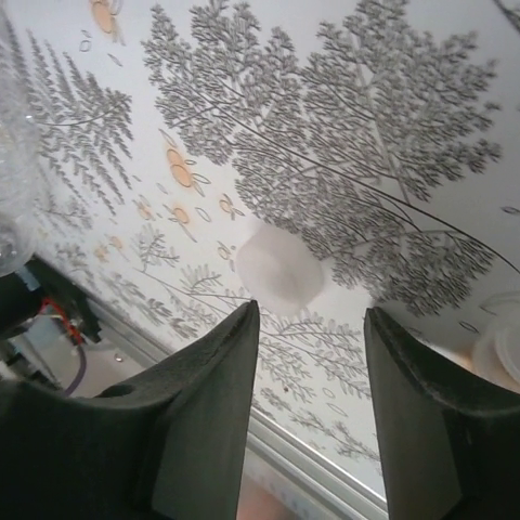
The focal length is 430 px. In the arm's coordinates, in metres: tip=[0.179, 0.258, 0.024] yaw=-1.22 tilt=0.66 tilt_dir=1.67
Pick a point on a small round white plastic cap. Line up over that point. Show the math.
Small round white plastic cap: pixel (280, 271)
Where the gripper would land: (332, 292)
Offset right in the picture ~ -0.025 m
Offset up in the picture ~ -0.001 m
Picture right, in the arm's axes = (cos(yaw), sin(yaw)) = (cos(-1.22), sin(-1.22)) = (0.344, -0.939)
Picture up, in the arm's axes = (-sin(yaw), cos(yaw)) = (0.939, 0.344)
Move = offset right * picture right + offset up * picture up = -0.025 * (0.344, -0.939) + (-0.001) * (0.939, 0.344) = (-0.010, 0.023) m
Goal = tip + move = (0.179, 0.258) + (-0.010, 0.023) = (0.169, 0.281) m
Length of the move = sqrt((-0.010)**2 + 0.023**2) = 0.025 m
Lined up before the move (within 0.02 m)? 0.025 >= 0.02, so no
